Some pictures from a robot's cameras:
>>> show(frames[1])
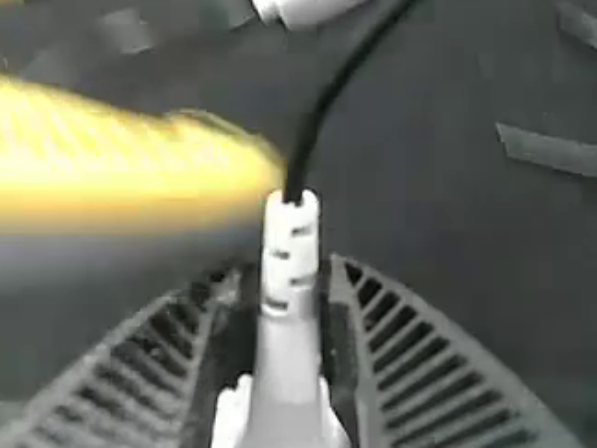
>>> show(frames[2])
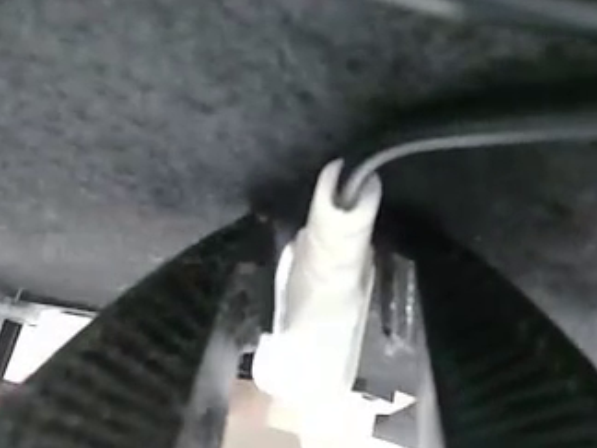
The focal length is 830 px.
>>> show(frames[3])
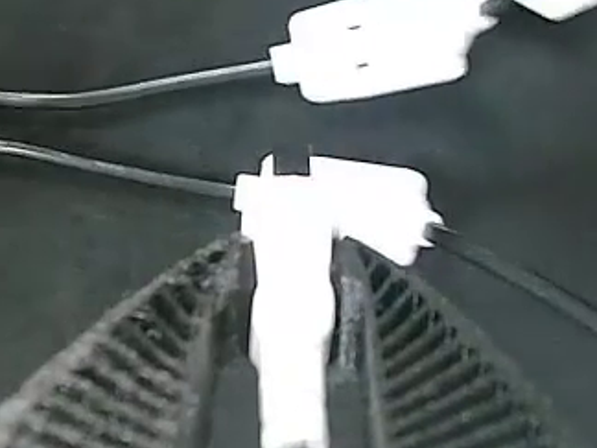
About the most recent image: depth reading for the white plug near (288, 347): 12.4 centimetres
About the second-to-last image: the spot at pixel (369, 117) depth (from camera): 8.7 centimetres
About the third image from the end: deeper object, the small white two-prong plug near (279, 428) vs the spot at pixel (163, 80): the spot at pixel (163, 80)
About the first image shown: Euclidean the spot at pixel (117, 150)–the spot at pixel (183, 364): 2.7 centimetres
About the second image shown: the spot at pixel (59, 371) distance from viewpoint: 10.0 centimetres
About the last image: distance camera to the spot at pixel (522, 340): 27.6 centimetres
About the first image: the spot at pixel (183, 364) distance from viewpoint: 10.2 centimetres
